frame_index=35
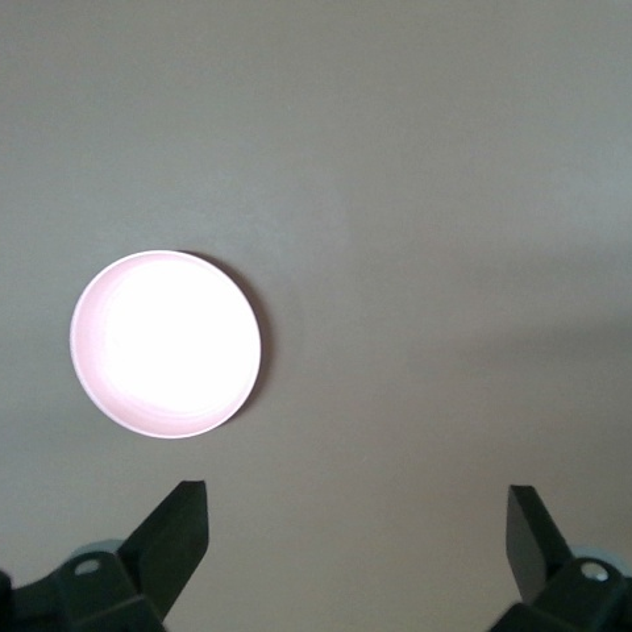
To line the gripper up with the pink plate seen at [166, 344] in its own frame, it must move 0.5 centimetres up.
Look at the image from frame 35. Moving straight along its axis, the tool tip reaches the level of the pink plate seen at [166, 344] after 38.0 centimetres.
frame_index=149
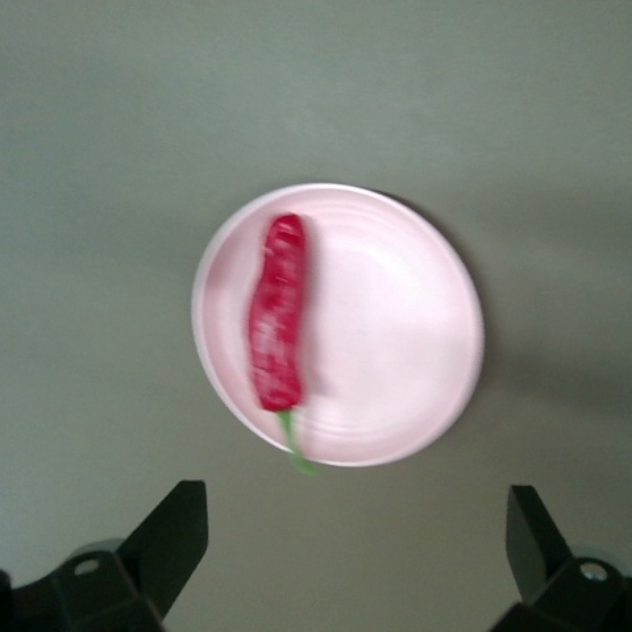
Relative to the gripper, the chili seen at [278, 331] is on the left.
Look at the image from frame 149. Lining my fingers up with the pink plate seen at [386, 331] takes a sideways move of 0.8 centimetres right.
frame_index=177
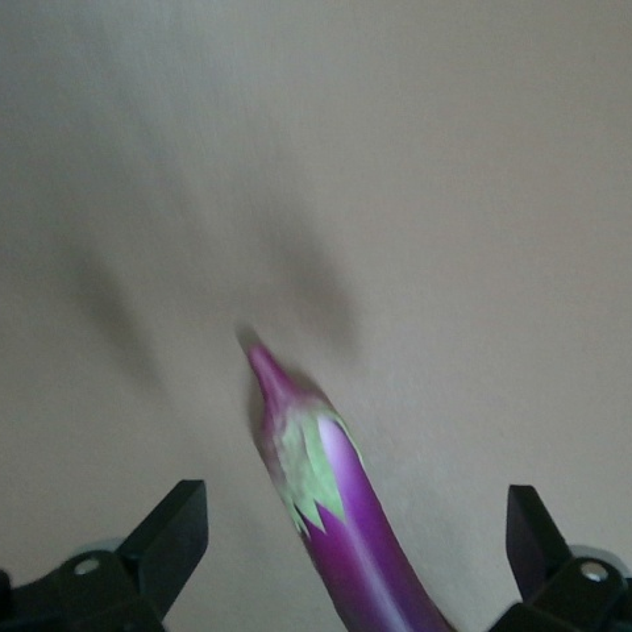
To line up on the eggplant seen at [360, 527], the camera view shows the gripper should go down.
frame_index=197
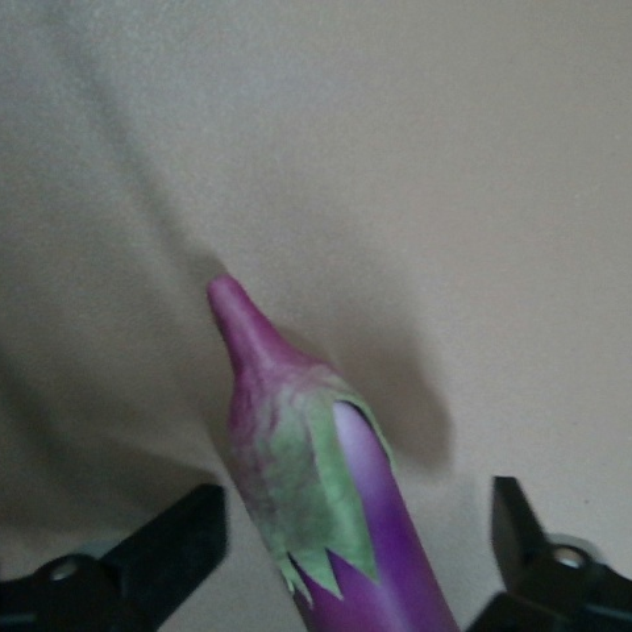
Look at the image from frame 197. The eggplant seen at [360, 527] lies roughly 4.9 centimetres from the fingertips.
